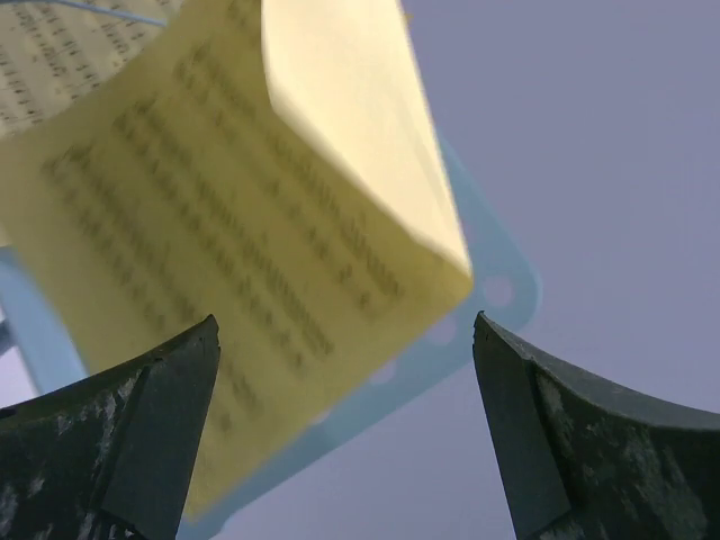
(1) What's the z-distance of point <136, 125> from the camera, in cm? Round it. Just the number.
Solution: 20
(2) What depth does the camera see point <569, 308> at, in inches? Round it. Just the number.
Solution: 11
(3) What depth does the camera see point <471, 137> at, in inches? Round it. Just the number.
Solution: 12
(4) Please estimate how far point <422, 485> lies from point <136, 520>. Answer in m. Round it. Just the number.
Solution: 0.19
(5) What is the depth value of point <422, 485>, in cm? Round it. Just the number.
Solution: 25
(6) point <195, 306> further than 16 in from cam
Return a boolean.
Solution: false
